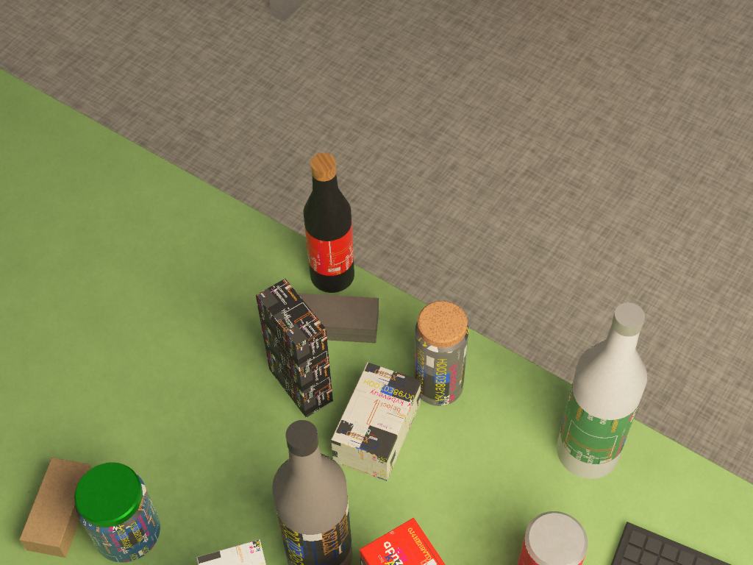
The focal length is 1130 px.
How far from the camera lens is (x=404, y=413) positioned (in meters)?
1.339

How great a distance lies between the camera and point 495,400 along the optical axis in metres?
1.416

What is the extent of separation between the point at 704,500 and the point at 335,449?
1.444 feet

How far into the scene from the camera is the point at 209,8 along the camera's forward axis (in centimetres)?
297.7

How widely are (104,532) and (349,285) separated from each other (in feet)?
1.557

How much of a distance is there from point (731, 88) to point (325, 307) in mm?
1702

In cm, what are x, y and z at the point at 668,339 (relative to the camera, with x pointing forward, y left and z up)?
(237.3, -61.4, -12.0)

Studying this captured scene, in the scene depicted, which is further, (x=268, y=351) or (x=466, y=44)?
(x=466, y=44)

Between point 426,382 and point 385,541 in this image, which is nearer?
point 385,541

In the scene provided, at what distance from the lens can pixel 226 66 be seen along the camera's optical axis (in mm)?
2853

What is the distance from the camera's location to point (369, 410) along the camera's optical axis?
4.402 feet

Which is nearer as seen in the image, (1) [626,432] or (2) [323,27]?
(1) [626,432]

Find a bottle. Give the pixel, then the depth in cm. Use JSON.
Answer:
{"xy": [312, 502], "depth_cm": 111.8}

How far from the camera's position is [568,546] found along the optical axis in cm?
117.8

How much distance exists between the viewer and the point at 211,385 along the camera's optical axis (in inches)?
56.47

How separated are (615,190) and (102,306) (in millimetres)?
1451

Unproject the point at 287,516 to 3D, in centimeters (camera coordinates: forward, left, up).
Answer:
(113.7, 9.0, -23.5)

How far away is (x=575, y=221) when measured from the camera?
8.382ft
